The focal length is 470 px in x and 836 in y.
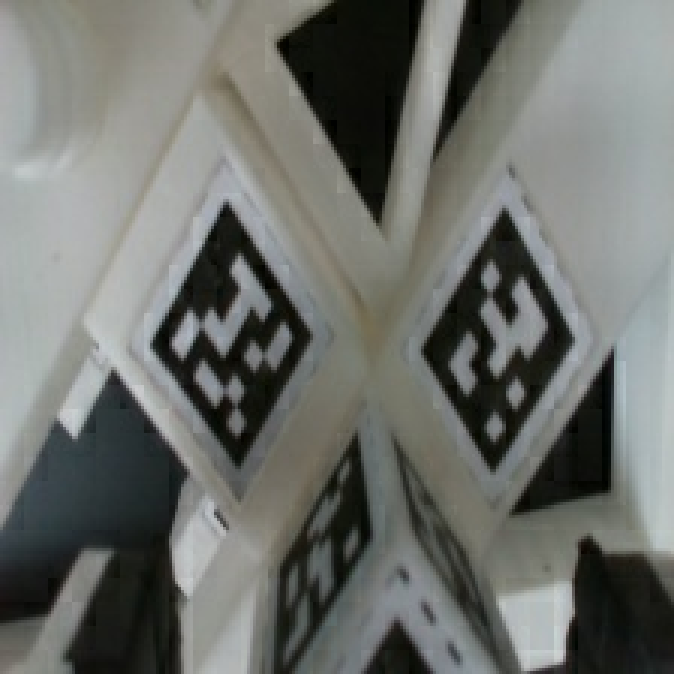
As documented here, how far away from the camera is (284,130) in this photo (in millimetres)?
88

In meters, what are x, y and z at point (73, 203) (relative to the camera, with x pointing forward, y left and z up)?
(0.079, 0.044, 0.012)

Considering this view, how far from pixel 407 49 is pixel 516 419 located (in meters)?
0.105

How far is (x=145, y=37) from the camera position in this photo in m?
0.076

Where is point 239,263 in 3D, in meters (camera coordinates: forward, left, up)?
(0.083, 0.018, 0.007)

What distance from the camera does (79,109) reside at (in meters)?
0.077

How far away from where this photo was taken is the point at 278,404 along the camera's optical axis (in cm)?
8.8

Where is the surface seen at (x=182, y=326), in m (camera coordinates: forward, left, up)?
(0.085, 0.028, 0.001)

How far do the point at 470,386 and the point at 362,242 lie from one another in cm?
2.6

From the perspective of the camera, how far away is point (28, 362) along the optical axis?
0.271ft

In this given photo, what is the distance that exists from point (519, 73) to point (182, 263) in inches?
2.47

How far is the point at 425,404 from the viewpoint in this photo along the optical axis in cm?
8.9

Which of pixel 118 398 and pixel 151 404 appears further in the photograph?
pixel 118 398

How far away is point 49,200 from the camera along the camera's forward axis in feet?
0.258

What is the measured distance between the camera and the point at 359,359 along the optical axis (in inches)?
3.43

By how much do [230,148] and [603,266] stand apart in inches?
2.66

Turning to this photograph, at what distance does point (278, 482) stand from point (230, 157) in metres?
0.035

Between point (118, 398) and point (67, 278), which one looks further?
point (118, 398)

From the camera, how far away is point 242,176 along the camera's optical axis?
3.19 inches

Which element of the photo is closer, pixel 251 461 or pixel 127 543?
pixel 251 461

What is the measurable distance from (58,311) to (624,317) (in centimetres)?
10.1
